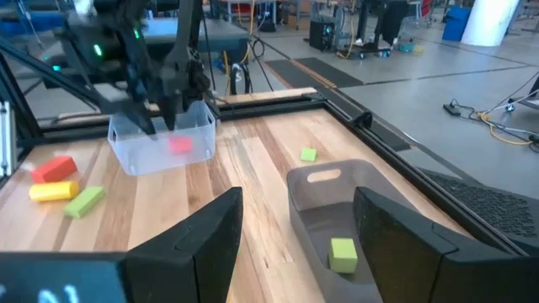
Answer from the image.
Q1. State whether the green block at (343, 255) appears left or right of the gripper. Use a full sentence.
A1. With respect to the fingers, the green block at (343, 255) is located on the right.

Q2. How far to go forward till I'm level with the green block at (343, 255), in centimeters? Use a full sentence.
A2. In the gripper's forward direction, the gap from the tips to the green block at (343, 255) measures 17.5 cm.

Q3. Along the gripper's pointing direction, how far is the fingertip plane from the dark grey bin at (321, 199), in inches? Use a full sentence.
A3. The dark grey bin at (321, 199) lies ahead of the gripper tips, along the gripper axis, by 11.6 in.

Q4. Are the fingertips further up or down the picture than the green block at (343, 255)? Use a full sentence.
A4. The fingertips are further up in the picture.

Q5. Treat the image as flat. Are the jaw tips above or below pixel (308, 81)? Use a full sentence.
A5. In the image, the jaw tips are below pixel (308, 81).

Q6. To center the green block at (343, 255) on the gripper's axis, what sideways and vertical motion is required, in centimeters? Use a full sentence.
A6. The sideways and vertical offset from the gripper's axis to the green block at (343, 255) is 7.6 cm right and 18.3 cm down.

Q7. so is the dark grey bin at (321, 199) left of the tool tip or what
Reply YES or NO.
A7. NO

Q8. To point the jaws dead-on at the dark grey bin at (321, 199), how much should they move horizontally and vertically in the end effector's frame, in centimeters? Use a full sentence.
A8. The in-plane displacement from the gripper axis to the dark grey bin at (321, 199) amounts to 6.8 cm right and 17.3 cm down.

